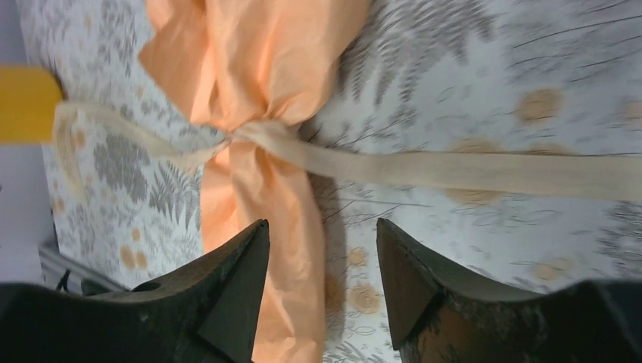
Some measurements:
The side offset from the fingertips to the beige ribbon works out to 15.4 centimeters right.
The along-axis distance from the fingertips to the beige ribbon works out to 4.5 centimeters.
